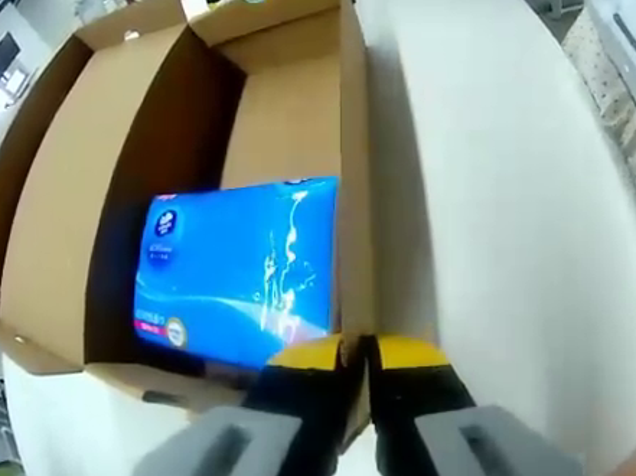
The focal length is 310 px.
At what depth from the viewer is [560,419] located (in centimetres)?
11.4

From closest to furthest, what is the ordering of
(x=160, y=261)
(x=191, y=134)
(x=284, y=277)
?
(x=284, y=277)
(x=160, y=261)
(x=191, y=134)

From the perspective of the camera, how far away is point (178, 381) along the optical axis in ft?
0.458

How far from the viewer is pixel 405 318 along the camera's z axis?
6.65 inches

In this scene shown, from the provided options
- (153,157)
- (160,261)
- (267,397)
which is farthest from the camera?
(153,157)

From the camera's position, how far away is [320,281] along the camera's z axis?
5.15 inches

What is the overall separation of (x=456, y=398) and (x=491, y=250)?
4.72 inches

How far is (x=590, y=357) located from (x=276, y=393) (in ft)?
0.601

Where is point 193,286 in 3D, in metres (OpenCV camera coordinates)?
(-0.066, 0.026, 0.149)

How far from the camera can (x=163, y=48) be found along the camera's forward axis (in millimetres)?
202

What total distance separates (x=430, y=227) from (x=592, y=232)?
117 millimetres

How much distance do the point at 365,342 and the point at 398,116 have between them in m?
0.172

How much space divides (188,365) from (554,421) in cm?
23.7

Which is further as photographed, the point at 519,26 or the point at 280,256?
the point at 519,26

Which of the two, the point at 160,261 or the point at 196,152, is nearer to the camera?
the point at 160,261

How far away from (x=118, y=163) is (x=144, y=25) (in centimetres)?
16.9

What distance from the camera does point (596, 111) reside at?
0.154 metres

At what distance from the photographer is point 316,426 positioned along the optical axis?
6.8 centimetres

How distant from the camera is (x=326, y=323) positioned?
125mm

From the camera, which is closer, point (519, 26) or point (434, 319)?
point (434, 319)

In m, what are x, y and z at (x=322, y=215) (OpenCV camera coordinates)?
(0.002, -0.010, 0.141)

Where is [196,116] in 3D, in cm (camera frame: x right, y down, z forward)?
(-10.9, -10.3, 23.4)

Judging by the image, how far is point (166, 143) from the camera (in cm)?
20.5
